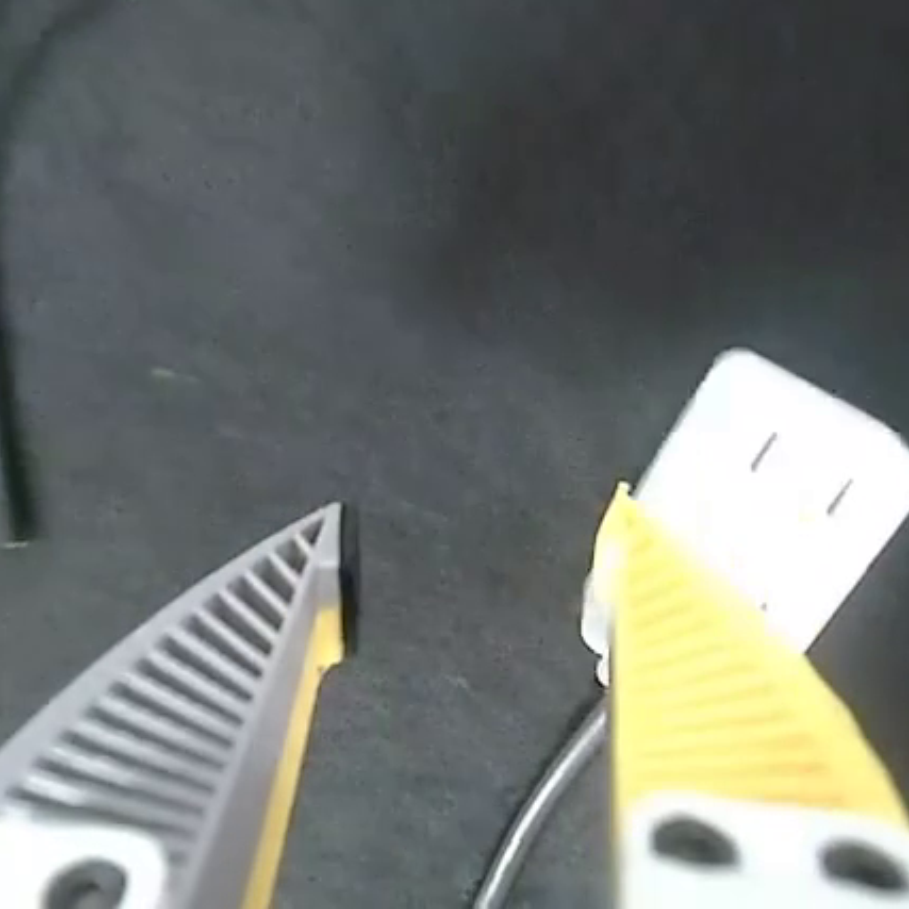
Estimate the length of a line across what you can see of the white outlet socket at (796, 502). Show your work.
Physical span ≈ 3.4 cm
Opposite edges: (679, 415), (873, 560)
Span in the image = √((873 − 679)² + (560 − 415)²) = 242 px
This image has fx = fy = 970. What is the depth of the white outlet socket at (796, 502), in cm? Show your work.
Depth = focal length × physical span ÷ span in the image = 970 × 3.4 ÷ 242 = 13.6 cm
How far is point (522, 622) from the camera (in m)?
0.161
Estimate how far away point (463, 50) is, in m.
0.144
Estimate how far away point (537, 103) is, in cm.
14.4
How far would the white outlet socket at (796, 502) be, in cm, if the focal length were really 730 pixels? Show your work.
Depth = focal length × physical span ÷ span in the image = 730 × 3.4 ÷ 242 = 10.3 cm
